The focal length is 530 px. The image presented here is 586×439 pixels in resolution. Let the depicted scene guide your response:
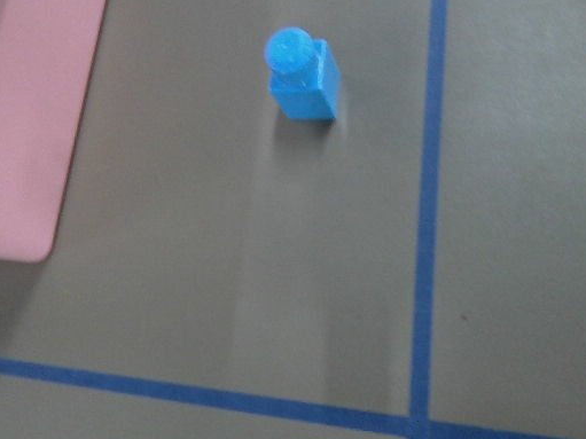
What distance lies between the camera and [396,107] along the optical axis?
315 millimetres

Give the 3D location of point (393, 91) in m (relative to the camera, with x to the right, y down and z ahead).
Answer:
(0.061, -0.078, 0.318)

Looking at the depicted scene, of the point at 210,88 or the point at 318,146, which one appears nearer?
the point at 318,146

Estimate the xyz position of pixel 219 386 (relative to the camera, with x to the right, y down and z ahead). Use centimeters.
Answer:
(-4.2, 9.5, 30.6)

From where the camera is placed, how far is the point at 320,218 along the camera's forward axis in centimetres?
31.2

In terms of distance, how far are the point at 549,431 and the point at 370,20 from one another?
25.4cm

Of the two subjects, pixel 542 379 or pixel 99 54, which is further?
pixel 99 54

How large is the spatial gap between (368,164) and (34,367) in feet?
0.805

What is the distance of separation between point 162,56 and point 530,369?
305 millimetres

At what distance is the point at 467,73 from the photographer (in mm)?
307

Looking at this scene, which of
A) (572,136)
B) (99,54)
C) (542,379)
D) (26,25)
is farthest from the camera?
(99,54)

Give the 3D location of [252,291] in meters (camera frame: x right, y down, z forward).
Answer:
(-0.023, 0.042, 0.313)

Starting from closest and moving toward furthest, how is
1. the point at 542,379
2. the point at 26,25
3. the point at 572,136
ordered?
the point at 542,379
the point at 572,136
the point at 26,25

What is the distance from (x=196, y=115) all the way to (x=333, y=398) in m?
0.199

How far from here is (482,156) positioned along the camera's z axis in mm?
293

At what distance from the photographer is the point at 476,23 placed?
0.313m

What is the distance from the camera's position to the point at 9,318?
358mm

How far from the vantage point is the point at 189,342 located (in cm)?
31.7

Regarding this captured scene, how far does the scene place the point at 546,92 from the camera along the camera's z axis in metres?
0.291

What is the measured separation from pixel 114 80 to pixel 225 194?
0.421ft

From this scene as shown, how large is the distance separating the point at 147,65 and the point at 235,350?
208mm

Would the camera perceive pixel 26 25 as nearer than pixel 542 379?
No

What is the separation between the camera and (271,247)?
317mm
